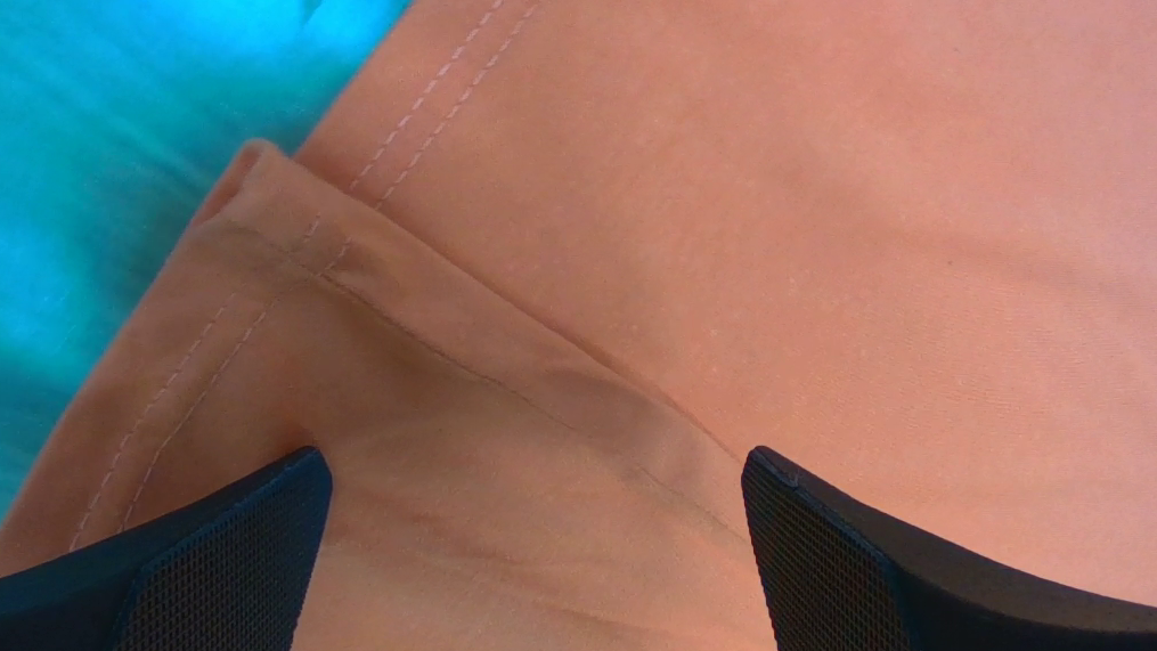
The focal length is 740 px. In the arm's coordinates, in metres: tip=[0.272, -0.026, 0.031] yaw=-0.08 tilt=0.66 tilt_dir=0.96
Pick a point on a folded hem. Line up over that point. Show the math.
Folded hem: pixel (512, 399)
Spot straight below the gripper: (513, 444)
Offset right in the image ≈ 0.000 m
Offset up in the image ≈ 0.009 m
Image right, in the arm's axes = (cos(yaw), sin(yaw)) = (cos(-0.08), sin(-0.08)) = (0.997, -0.080)
Image up, in the arm's axes = (-sin(yaw), cos(yaw)) = (0.080, 0.997)
Move = offset right × image right + offset up × image up = 0.000 × (0.997, -0.080) + 0.009 × (0.080, 0.997) = (0.001, 0.009) m
Target = tip + move = (0.272, -0.026) + (0.001, 0.009) = (0.273, -0.017) m
Distance to move = √(0.001² + 0.009²) = 0.009 m
Lined up to begin with (within 0.02 m)? 0.009 < 0.02, so yes
